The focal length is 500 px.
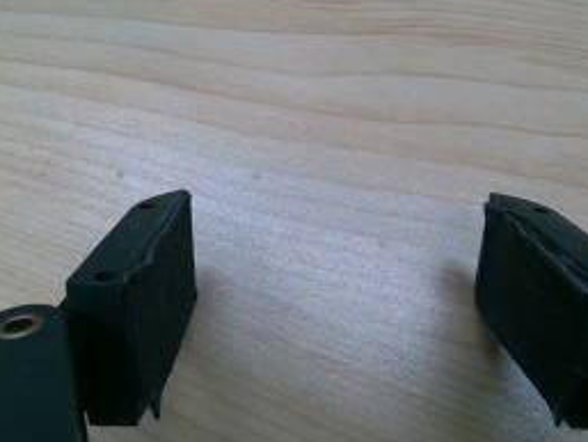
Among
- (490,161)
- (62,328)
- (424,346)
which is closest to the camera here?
(62,328)

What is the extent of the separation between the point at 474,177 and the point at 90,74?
0.106 meters

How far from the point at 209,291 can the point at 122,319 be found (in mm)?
43

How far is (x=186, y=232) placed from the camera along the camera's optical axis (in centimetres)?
8.8

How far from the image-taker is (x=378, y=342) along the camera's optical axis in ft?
0.334

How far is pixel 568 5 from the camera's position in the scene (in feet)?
0.494

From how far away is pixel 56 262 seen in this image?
11.0 cm

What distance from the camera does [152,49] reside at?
0.141 meters

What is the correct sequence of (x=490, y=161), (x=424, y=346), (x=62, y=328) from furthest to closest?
(x=490, y=161)
(x=424, y=346)
(x=62, y=328)

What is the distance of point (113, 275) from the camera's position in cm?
6.5

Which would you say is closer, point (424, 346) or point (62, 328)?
point (62, 328)

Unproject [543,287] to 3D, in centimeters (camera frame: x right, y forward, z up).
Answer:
(3.6, 7.2, -1.0)

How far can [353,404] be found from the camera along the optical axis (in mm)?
96

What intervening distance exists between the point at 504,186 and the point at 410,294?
3.8 centimetres

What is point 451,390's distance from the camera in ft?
0.320

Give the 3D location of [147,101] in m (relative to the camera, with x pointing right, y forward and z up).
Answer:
(-0.039, 0.132, 0.032)

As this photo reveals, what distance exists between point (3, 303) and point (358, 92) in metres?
0.099

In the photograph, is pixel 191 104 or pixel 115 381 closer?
pixel 115 381

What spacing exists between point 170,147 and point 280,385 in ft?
0.210

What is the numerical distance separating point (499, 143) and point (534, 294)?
0.062 m

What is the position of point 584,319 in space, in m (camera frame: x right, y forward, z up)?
(0.037, 0.064, -0.013)

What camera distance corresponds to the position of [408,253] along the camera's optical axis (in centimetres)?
11.1

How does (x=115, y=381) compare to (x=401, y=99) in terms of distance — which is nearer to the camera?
(x=115, y=381)
